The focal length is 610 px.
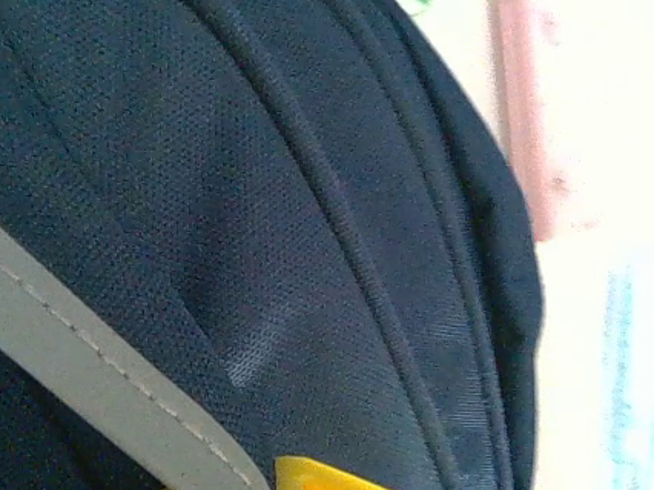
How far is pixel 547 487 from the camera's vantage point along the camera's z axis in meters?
0.47

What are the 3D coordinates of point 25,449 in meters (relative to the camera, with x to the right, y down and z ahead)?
(-0.042, 0.028, 0.078)

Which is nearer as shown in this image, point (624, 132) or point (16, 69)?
point (16, 69)

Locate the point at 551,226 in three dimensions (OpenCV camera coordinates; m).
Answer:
(0.152, -0.012, 0.430)

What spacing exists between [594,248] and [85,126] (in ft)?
1.59

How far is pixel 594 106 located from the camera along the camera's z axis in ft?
1.51

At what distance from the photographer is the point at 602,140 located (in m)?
0.46

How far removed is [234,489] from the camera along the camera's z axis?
0.219ft

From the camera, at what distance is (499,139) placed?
0.44m

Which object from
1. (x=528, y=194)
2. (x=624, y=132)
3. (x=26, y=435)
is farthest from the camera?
(x=624, y=132)

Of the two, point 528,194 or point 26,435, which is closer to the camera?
point 26,435

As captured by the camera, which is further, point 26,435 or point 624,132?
point 624,132

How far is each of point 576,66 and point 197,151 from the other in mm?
417

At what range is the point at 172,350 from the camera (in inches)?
2.90

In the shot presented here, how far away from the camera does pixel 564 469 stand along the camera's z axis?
47.7cm

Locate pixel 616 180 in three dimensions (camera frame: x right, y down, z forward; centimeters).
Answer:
(23.4, -5.2, 51.7)

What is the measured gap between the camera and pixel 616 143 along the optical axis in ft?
1.70

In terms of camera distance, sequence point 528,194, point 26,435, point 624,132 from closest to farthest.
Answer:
point 26,435 → point 528,194 → point 624,132

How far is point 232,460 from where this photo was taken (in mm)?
68

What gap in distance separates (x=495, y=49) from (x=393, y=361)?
0.37 meters

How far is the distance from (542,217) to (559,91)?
0.09 meters

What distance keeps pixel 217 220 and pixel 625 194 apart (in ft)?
1.66

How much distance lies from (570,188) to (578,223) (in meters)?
0.03
